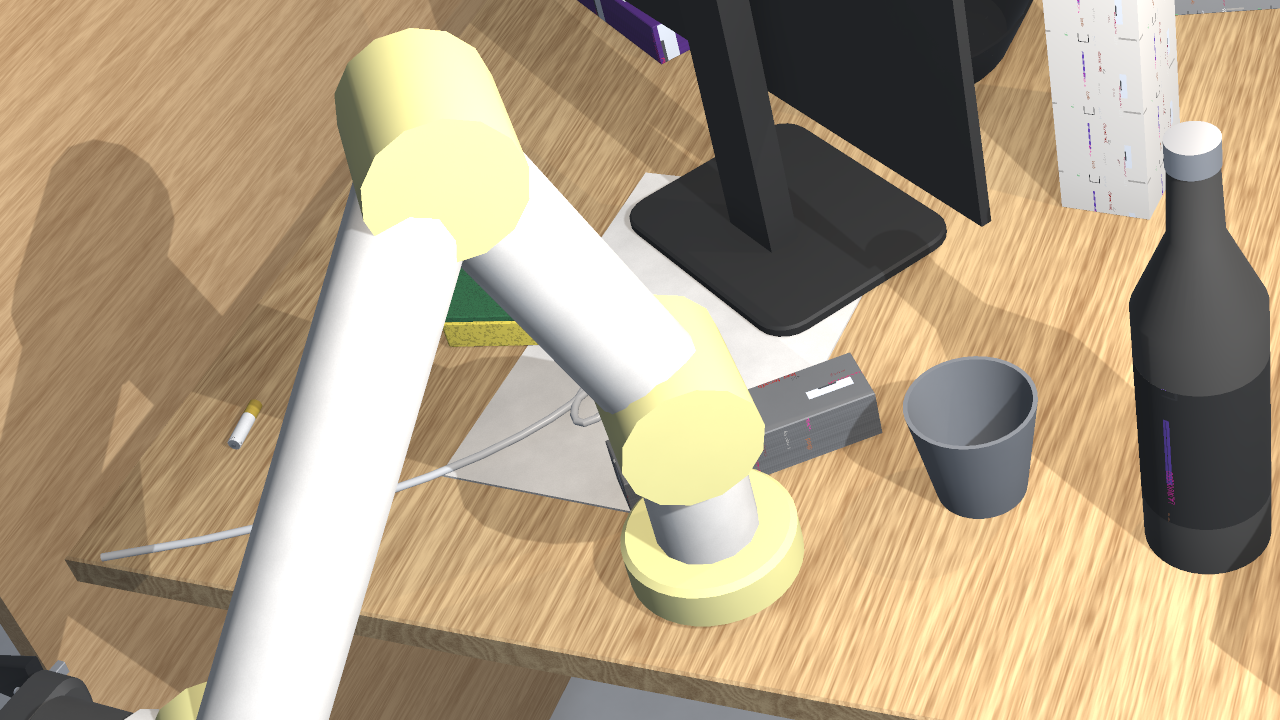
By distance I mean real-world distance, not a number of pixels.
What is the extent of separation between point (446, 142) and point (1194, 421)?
45.3cm

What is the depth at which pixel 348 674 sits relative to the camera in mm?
1963

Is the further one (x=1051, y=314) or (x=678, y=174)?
(x=678, y=174)

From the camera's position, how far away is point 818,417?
1.331 m

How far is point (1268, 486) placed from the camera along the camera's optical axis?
3.894ft

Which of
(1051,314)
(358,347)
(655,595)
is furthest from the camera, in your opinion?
(1051,314)

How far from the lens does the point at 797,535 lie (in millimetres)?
1268

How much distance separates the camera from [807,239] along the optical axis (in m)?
1.514

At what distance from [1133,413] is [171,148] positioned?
2.629ft

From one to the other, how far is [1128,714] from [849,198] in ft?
1.724

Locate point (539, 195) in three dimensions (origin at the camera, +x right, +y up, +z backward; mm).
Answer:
(-54, 88, -1071)

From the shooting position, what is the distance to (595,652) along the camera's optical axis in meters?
1.269

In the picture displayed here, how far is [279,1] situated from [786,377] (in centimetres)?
65.0

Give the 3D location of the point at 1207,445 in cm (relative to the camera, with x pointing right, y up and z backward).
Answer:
(32.4, -4.9, -113.8)

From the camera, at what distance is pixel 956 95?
121.3 cm

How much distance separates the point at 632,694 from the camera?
2.385 metres

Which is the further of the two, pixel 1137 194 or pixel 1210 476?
pixel 1137 194
